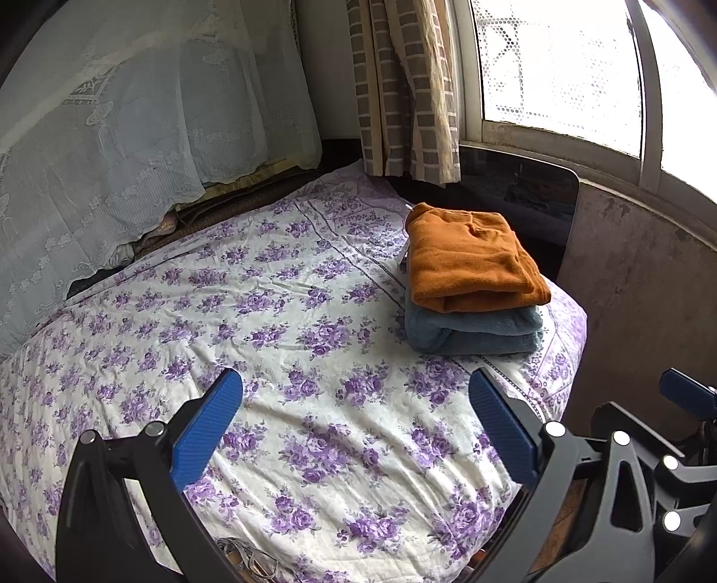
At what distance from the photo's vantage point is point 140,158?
1.701 ft

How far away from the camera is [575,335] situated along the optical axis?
0.992 ft

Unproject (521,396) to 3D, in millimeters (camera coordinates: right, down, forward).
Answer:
(186, 114, 251)

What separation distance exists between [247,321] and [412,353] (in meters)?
0.253

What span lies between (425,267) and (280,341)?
0.214 meters

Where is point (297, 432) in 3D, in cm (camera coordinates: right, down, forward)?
(-6.0, 14.6, 26.1)

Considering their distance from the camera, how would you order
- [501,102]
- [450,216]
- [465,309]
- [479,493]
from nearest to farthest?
[479,493] → [465,309] → [450,216] → [501,102]

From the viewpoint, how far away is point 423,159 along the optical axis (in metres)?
0.553

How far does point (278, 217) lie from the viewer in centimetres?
61.0

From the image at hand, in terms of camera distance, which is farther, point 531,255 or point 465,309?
point 531,255

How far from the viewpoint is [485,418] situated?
0.091 metres

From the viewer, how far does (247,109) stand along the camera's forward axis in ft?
2.150

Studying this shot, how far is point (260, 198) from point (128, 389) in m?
0.670

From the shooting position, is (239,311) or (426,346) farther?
(239,311)

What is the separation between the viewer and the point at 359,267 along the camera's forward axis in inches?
19.14

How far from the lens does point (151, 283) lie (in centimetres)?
50.2

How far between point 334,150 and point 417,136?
1.508 feet

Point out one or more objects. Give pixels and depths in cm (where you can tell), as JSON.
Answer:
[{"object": "bed", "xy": [291, 314], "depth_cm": 41.1}, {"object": "dark panel", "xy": [520, 189], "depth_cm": 53.6}, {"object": "checked curtain", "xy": [403, 90], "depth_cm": 50.2}, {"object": "lace cover", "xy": [135, 157]}, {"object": "window", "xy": [560, 67]}, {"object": "folded orange garment", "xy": [471, 260], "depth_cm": 28.5}]
